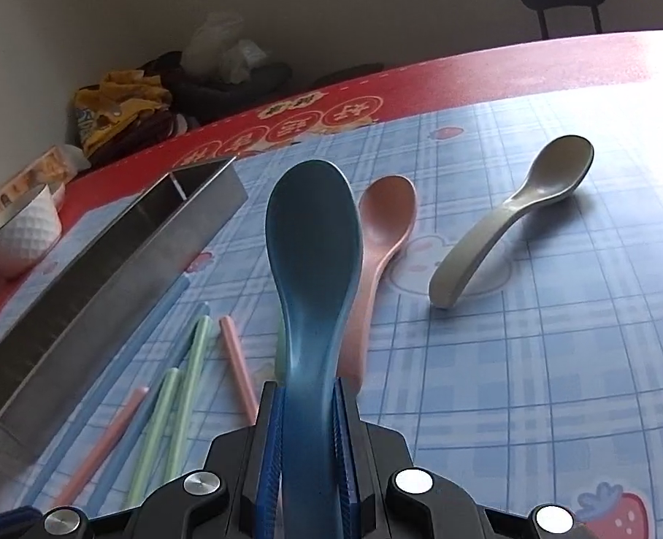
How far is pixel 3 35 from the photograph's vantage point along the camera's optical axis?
2.582 feet

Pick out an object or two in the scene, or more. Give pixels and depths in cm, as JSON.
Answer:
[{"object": "dark blue spoon", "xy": [313, 272], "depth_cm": 13.3}]

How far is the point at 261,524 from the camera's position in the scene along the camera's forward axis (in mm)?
68

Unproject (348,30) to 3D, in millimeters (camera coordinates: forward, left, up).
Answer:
(1169, -57, 687)

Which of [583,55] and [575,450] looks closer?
[575,450]

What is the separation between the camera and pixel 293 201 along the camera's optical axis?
0.482 ft

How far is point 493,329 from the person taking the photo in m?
0.186

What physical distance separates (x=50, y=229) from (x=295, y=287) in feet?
1.730

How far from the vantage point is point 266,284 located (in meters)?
0.272

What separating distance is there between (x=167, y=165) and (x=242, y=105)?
56.8cm

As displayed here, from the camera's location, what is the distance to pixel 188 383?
0.221m

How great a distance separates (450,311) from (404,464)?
12.7 cm

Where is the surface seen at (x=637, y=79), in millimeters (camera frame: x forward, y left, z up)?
(327, -292, 181)

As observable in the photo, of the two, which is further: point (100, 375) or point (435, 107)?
point (435, 107)

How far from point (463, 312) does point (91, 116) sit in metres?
1.120

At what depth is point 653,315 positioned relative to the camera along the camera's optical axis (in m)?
0.156

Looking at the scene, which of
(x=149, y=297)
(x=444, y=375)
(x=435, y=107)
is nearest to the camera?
(x=444, y=375)

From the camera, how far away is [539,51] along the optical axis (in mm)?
455
